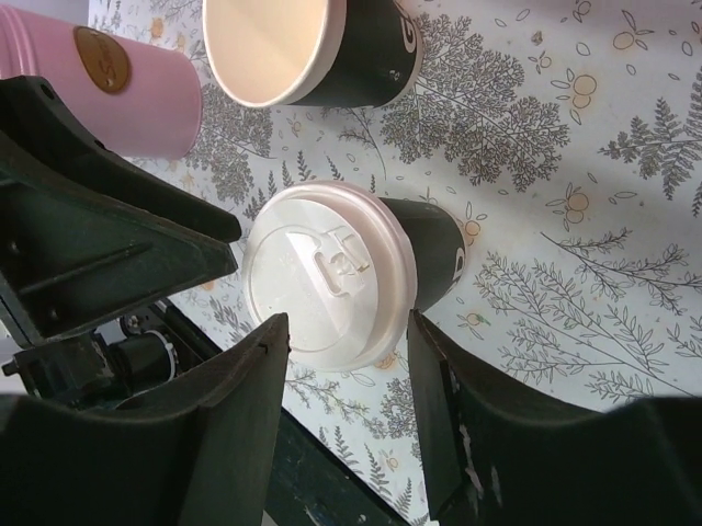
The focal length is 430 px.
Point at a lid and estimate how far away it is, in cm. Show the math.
Location: (308, 269)
Edges: (310, 201), (310, 365)
Apparent size = 365 - 201 = 164 px
Actual size ≈ 7.4 cm
Depth = focal length * actual size / apparent size = 430 * 7.4 / 164 = 19.4 cm
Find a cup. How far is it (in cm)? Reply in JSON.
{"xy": [340, 54], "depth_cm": 20.1}
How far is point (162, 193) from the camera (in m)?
0.215
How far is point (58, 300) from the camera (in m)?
0.175
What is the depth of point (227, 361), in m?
0.100
